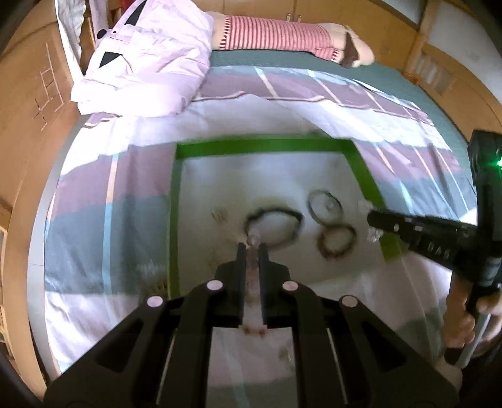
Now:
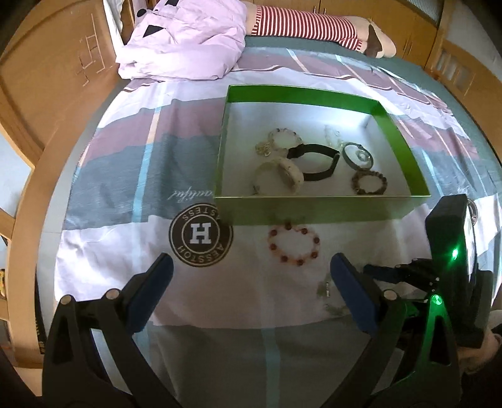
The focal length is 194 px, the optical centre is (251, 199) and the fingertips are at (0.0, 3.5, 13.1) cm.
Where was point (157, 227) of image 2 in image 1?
[127, 302]
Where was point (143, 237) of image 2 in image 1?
[117, 309]
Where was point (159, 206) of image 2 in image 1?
[126, 279]
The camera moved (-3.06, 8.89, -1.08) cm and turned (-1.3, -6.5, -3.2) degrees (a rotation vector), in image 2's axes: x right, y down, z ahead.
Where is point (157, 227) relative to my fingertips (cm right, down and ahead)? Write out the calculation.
In image 1: (127, 302)
Lens distortion: too large to triangulate
Estimated depth: about 22.1 cm
Right of the camera: about -11.8 cm
Down from the camera: about 3.4 cm
From the fingertips = (right, down, depth) - fingertips = (-11.8, 3.4, 22.1) - (0.0, 3.5, 13.1) = (-11.8, -0.1, 9.0) cm
Between the fingers? no
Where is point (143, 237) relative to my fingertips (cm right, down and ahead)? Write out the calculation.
In image 1: (117, 309)
Lens distortion: too large to triangulate
Estimated depth: about 22.4 cm
Right of the camera: about -14.2 cm
Down from the camera: about 4.9 cm
From the fingertips = (right, down, depth) - fingertips = (-14.2, 4.9, 22.4) - (0.0, 3.5, 13.1) = (-14.2, 1.4, 9.3) cm
Between the fingers? no
